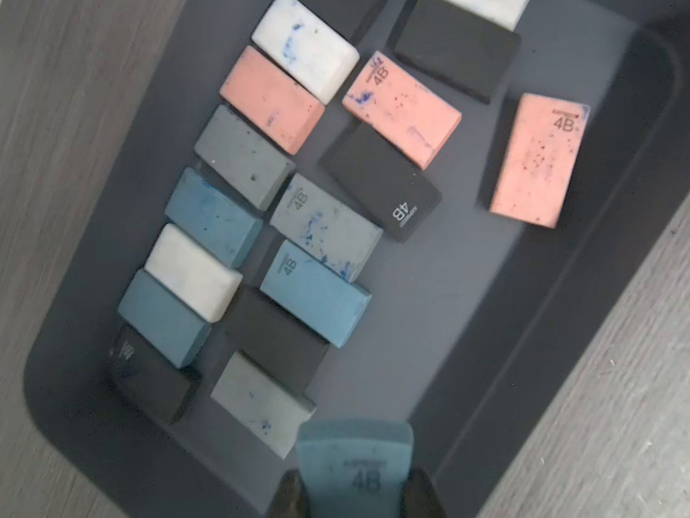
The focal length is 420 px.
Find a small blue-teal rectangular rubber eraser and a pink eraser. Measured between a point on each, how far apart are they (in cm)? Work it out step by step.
Small blue-teal rectangular rubber eraser: pixel (173, 327), depth ≈ 19.8 cm
Pink eraser: pixel (414, 120), depth ≈ 16.9 cm
Gap in the image plane ≈ 13.8 cm
Depth gap = 19.8 - 16.9 = 2.9 cm
Distance = √(gap in the image plane² + depth gap²) = √(13.8² + 2.9²) = 14.1 cm
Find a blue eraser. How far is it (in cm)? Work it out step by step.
Location: (219, 223)
Edges: (175, 189), (250, 248)
Apparent size = √((250 - 175)² + (248 - 189)²) = 95 px
Actual size ≈ 4.6 cm
Distance = focal length · actual size / apparent size = 420 · 4.6 / 95 = 20.3 cm
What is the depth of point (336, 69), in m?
0.177
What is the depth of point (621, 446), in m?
0.163
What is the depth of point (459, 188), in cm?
17.5
